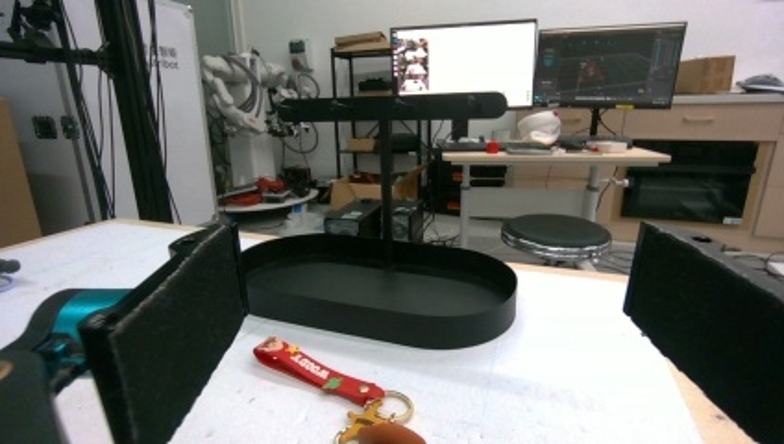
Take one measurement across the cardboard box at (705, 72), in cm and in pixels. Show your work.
Actual size: about 17.4 cm
Endpoints: (705, 58), (705, 93)
Size in the image = 93 - 58 = 35 px
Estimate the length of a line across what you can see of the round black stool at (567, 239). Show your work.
Actual size: about 29.4 cm
Endpoints: (501, 232), (609, 245)
Size in the image = sqrt((609 - 501)^2 + (245 - 232)^2) = 109 px
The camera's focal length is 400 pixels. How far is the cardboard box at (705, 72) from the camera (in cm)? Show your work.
Distance from the camera = focal length * actual size / size in the image = 400 * 17.4 / 35 = 198.9 cm
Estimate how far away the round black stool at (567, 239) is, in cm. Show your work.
Distance from the camera = focal length * actual size / size in the image = 400 * 29.4 / 109 = 107.9 cm
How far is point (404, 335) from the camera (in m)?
0.32
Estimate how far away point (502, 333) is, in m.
0.34
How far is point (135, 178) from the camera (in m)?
1.37
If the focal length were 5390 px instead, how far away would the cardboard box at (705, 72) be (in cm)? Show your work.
Distance from the camera = focal length * actual size / size in the image = 5390 * 17.4 / 35 = 2679.6 cm
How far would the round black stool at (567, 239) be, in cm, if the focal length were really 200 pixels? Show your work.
Distance from the camera = focal length * actual size / size in the image = 200 * 29.4 / 109 = 53.9 cm
